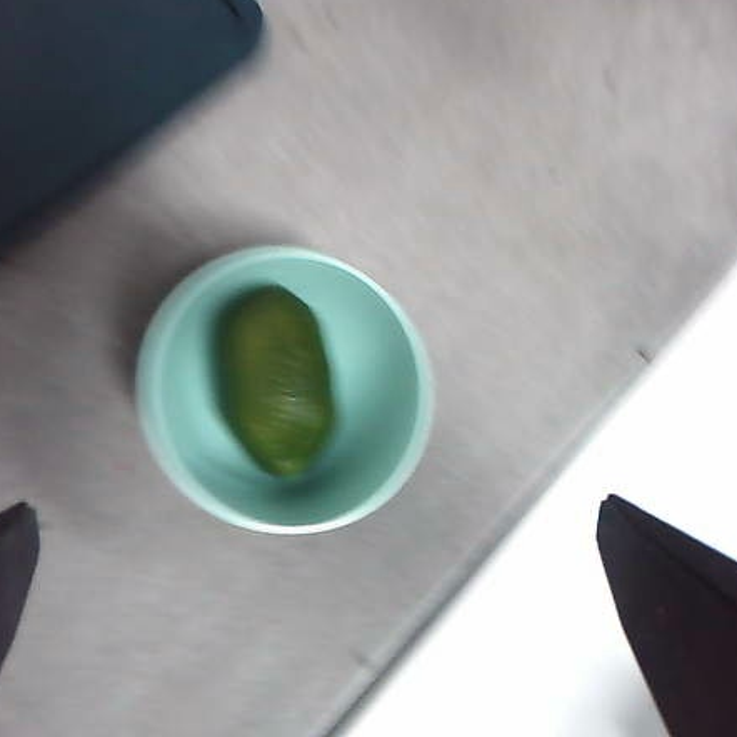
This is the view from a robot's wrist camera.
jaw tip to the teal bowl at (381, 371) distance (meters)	0.234
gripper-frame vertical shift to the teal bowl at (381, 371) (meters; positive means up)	-0.068
